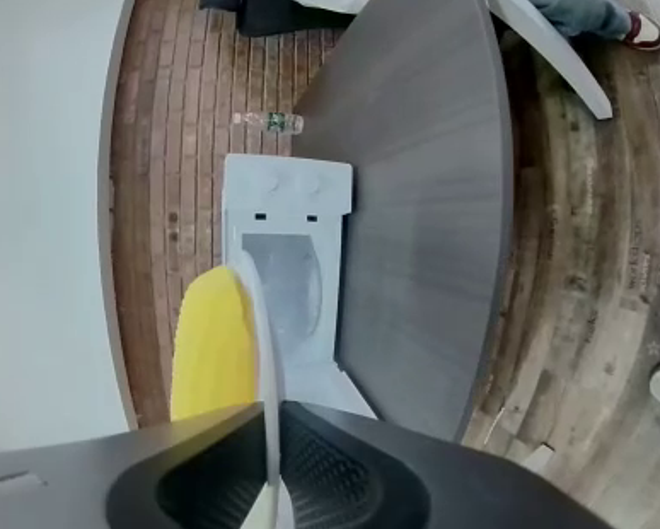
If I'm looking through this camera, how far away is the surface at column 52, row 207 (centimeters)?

Approximately 52.2 cm.

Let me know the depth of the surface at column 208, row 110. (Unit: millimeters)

Approximately 792 mm.

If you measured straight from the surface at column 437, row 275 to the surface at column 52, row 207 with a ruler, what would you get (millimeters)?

Approximately 1038 mm.

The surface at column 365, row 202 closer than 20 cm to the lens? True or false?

False.

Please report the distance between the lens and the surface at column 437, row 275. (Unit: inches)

Approximately 12.7 in.

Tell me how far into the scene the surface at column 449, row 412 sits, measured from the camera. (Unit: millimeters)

Approximately 285 mm.

